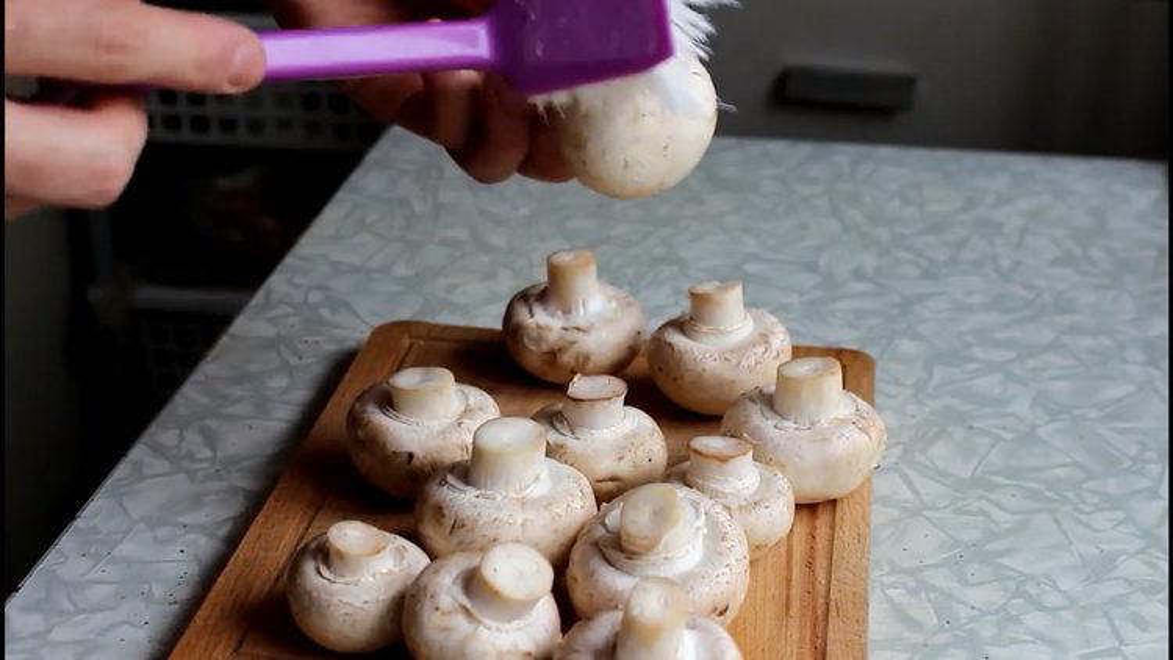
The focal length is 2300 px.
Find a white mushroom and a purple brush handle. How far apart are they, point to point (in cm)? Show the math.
White mushroom: pixel (505, 496), depth ~ 65.5 cm
Purple brush handle: pixel (379, 50), depth ~ 61.0 cm
Difference across the image ~ 12.6 cm
Depth difference = 65.5 - 61.0 = 4.5 cm
Straight-line distance = sqrt(difference across the image**2 + depth difference**2) = sqrt(12.6**2 + 4.5**2) = 13.4 cm
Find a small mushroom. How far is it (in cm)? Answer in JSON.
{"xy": [660, 551], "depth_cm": 62.6}
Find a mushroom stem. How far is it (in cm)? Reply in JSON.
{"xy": [509, 582], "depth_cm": 60.7}
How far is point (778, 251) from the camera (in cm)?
90.6
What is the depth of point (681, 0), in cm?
65.8
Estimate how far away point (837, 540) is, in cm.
69.0
